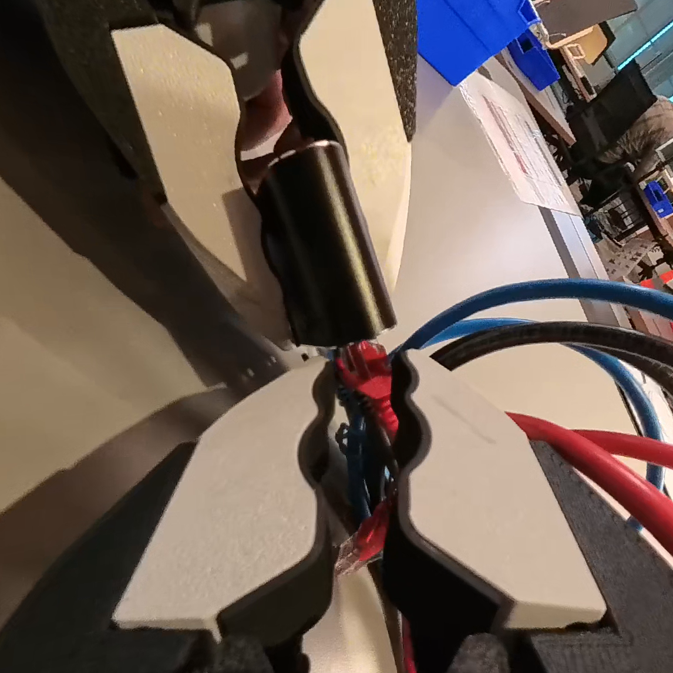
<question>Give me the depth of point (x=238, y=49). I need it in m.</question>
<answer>approximately 0.165 m</answer>
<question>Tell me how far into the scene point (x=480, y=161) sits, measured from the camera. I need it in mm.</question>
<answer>approximately 523 mm</answer>
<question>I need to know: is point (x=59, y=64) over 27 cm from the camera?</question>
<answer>no</answer>
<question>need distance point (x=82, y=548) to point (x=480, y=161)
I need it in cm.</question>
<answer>approximately 53.6 cm</answer>
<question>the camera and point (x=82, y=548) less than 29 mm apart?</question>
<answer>no</answer>
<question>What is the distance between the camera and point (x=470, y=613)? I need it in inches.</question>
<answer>approximately 2.4 in</answer>
